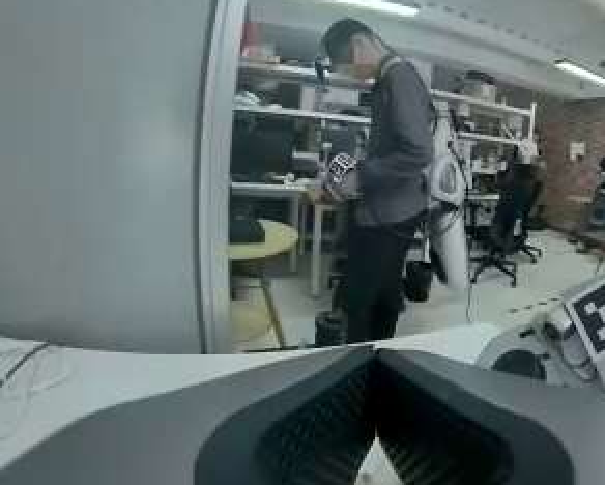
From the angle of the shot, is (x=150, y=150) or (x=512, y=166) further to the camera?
(x=512, y=166)

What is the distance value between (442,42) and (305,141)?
214.5 cm

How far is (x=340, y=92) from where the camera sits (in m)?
3.323

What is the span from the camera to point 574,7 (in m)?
1.743

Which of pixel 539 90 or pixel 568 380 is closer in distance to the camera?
pixel 568 380

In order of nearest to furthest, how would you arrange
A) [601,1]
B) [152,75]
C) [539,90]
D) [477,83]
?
[152,75], [601,1], [477,83], [539,90]

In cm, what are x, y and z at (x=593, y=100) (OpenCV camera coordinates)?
(421.6, -200.6, 301.4)

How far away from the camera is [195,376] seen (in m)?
0.488

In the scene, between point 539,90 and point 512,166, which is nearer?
point 512,166

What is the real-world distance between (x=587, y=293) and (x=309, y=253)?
2826 millimetres

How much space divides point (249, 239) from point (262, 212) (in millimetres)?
2007

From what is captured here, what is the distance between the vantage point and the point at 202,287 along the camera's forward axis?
23.23 inches

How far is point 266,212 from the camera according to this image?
3.293 m

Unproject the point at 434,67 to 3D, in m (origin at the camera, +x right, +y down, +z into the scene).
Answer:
(1.648, -2.285, 3.412)

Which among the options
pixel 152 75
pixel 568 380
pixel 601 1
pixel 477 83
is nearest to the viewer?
pixel 568 380

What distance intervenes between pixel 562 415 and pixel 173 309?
61.8 centimetres

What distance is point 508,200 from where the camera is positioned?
218.5 centimetres

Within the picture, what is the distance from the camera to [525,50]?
9.242 ft

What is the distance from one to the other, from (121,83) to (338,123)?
2.861m

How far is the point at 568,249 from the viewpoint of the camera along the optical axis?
3.224 metres

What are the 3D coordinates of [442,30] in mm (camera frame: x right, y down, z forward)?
(1592, -2562, 2959)

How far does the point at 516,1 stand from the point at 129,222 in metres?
3.641

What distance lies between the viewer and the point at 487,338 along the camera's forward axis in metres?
0.579
